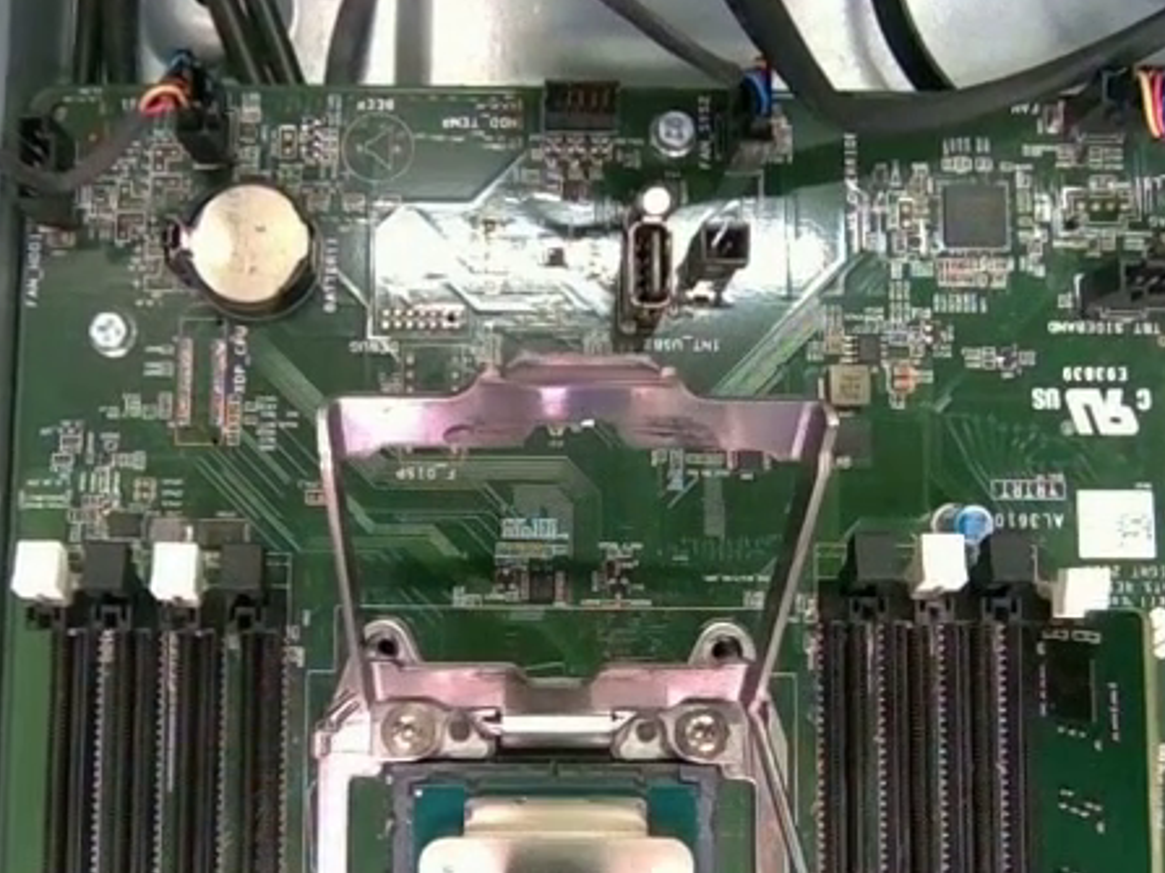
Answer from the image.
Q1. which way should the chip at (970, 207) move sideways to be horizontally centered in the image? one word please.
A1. left

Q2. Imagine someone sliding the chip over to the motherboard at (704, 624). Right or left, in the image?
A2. left

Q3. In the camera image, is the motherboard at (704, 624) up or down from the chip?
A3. down

